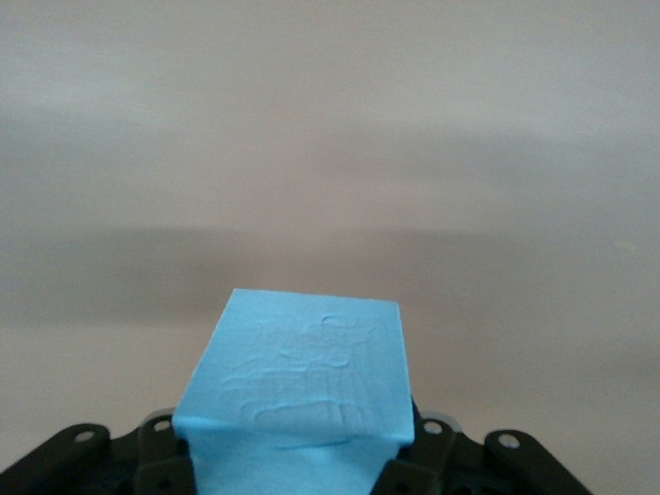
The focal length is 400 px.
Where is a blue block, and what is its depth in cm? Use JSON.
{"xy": [296, 406], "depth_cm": 10.3}
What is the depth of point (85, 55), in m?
0.253
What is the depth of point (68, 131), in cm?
26.4
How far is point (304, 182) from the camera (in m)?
0.290
